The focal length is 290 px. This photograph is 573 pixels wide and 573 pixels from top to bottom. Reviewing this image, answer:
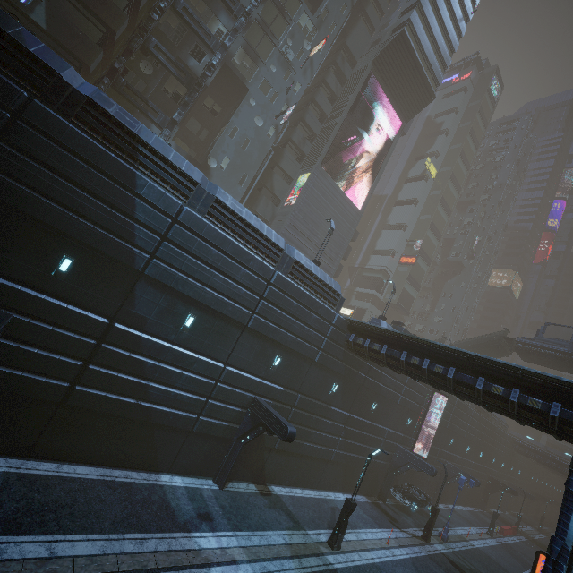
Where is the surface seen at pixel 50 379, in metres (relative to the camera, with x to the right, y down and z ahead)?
(-9.19, 3.61, 11.16)

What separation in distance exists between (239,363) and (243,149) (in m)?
21.3

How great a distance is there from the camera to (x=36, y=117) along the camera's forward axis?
32.7ft

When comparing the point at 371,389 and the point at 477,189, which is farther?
the point at 477,189

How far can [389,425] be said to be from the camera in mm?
25984

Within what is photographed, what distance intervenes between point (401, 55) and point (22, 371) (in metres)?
44.6

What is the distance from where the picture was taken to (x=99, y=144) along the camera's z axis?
1141 centimetres

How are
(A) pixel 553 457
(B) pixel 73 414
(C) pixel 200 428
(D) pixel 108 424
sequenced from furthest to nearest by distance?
(A) pixel 553 457
(C) pixel 200 428
(D) pixel 108 424
(B) pixel 73 414

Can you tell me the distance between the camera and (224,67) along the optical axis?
26.3m

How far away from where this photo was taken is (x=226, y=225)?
1523 cm

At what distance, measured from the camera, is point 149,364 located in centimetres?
1316

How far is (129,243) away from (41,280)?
3.30 metres

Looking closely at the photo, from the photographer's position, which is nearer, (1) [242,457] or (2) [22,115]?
(2) [22,115]

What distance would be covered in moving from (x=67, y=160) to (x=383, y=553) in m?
25.9

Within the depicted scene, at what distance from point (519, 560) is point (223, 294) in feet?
133

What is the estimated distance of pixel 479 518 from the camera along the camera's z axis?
121ft

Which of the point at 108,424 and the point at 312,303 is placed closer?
the point at 108,424

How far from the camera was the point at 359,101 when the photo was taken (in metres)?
55.3

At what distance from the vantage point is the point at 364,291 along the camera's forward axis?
181 feet

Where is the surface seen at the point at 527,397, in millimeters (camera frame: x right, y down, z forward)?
(10350, 4743, 12289)

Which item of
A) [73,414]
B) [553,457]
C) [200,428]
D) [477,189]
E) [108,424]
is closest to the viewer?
[73,414]

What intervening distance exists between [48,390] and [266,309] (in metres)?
10.1

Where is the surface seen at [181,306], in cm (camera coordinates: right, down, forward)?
(-509, 97, 1386)
